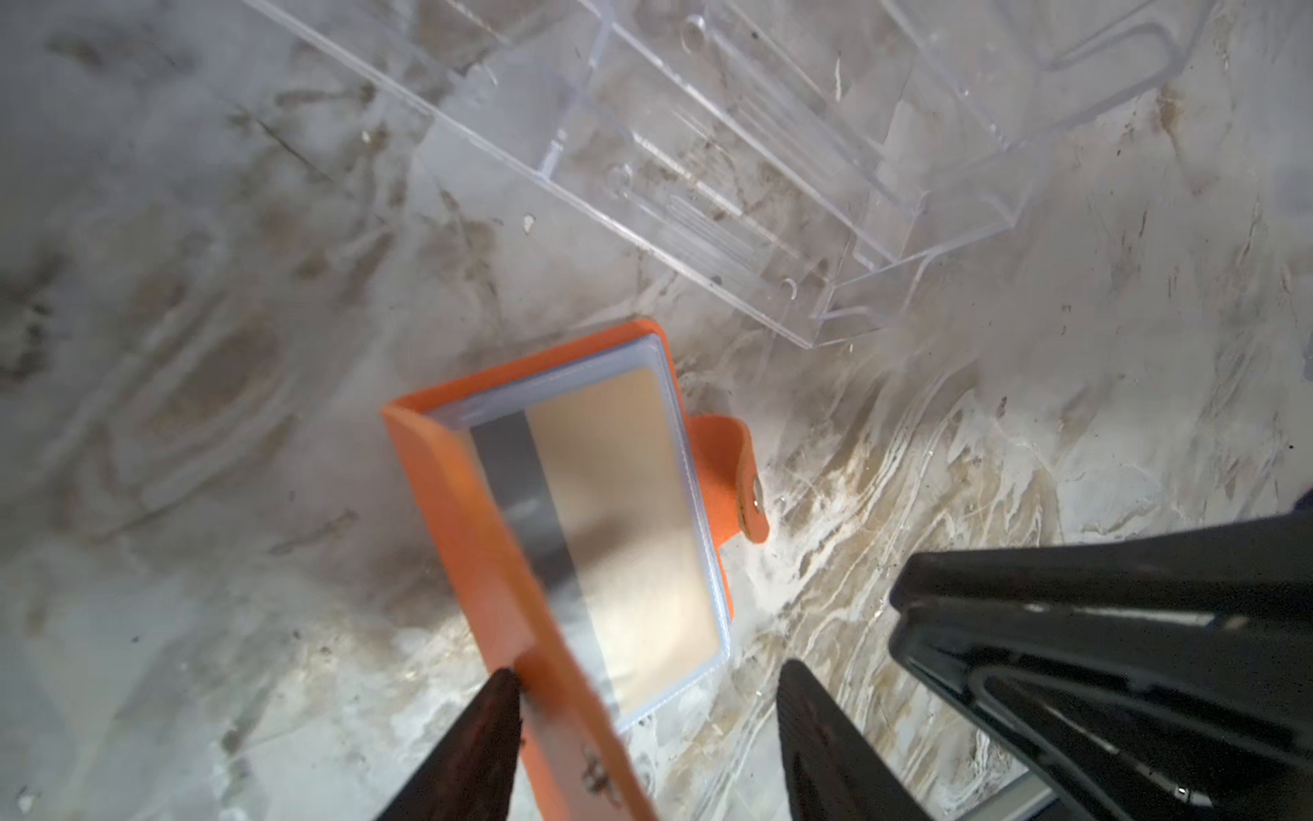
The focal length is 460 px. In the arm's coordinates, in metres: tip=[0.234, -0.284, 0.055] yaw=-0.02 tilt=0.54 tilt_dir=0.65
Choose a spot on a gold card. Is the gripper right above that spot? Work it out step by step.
Gold card: at (634, 511)
Going straight down, the gripper lands at: (593, 622)
Error right in the picture ≈ 0.011 m
Error up in the picture ≈ 0.026 m
Picture right, in the arm's axes = (cos(yaw), sin(yaw)) = (cos(-0.02), sin(-0.02)) = (1.000, -0.020)
Picture up, in the arm's axes = (-sin(yaw), cos(yaw)) = (0.020, 1.000)
Move = error right × picture right + error up × picture up = 0.011 × (1.000, -0.020) + 0.026 × (0.020, 1.000) = (0.012, 0.026) m
Goal = tip + move = (0.234, -0.284) + (0.012, 0.026) = (0.246, -0.258) m
Length of the move = √(0.012² + 0.026²) = 0.029 m
Lined up (within 0.02 m)? 0.029 ≥ 0.02, so no
